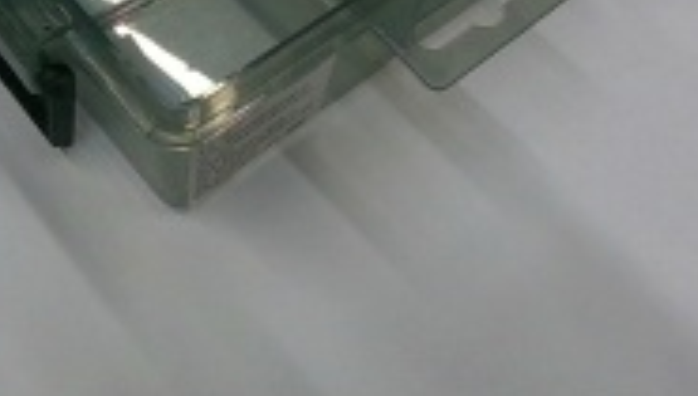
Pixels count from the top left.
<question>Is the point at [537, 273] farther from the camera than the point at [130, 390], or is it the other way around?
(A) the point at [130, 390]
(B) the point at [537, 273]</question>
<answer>(B)</answer>
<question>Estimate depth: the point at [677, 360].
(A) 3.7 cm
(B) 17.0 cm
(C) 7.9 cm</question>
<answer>(B)</answer>
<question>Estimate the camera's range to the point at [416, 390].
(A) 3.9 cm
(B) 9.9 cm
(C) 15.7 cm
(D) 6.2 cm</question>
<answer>(C)</answer>
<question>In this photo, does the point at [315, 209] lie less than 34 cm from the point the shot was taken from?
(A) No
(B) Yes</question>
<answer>(B)</answer>
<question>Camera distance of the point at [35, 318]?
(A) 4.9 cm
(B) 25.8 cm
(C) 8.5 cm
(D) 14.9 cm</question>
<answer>(D)</answer>
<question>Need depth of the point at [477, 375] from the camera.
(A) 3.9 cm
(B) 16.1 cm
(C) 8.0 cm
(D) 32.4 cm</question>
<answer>(B)</answer>
